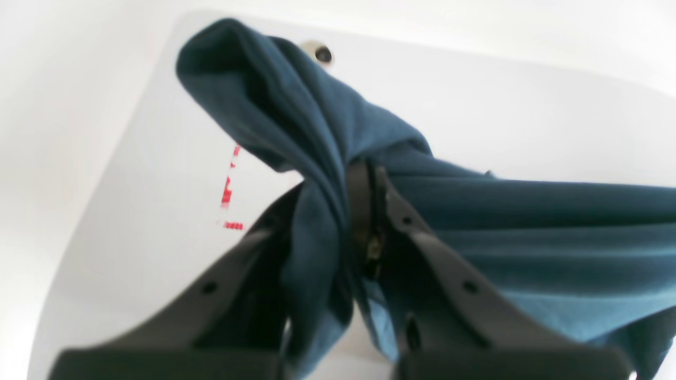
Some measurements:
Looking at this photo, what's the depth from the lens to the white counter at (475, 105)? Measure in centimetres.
Judging by eye, the white counter at (475, 105) is 46.6 centimetres from the camera.
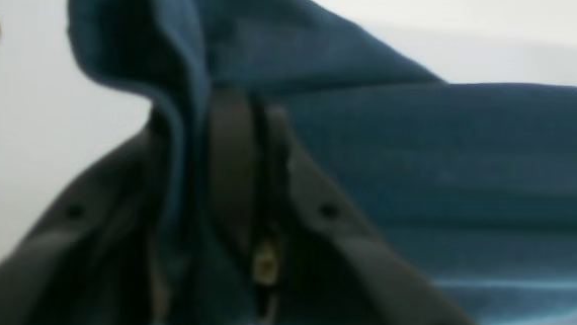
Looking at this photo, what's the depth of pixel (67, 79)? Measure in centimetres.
Judging by eye, pixel (67, 79) is 43.4 centimetres from the camera.
